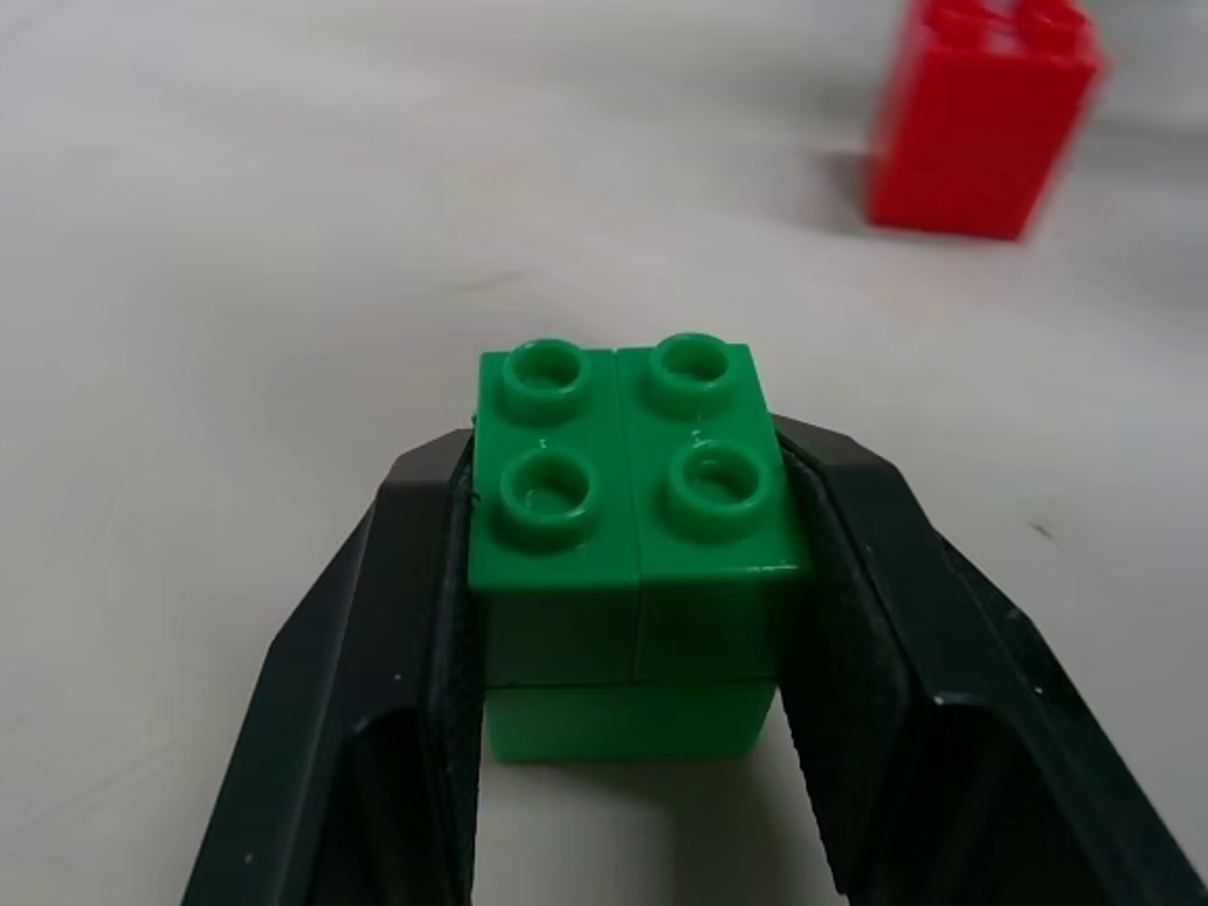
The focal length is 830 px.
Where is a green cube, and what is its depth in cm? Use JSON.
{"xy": [552, 561], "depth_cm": 7.3}
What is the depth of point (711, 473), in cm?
7.9
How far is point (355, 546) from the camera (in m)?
0.07
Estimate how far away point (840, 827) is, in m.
0.07
